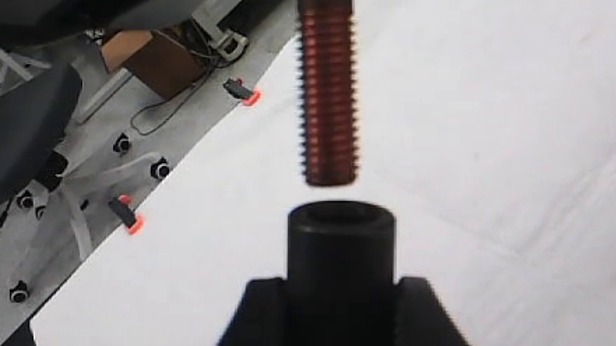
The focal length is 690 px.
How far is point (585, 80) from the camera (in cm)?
43.8
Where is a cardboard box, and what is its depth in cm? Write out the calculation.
Position in the image: (152, 56)
Endpoints: (111, 38), (191, 83)
Size in the image = √((191 − 111)² + (83 − 38)²) = 92 px
True size ≈ 29.3 cm
Depth = focal length × true size ÷ size in the image = 690 × 29.3 ÷ 92 = 219.8 cm
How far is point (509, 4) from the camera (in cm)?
53.1
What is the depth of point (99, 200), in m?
2.120
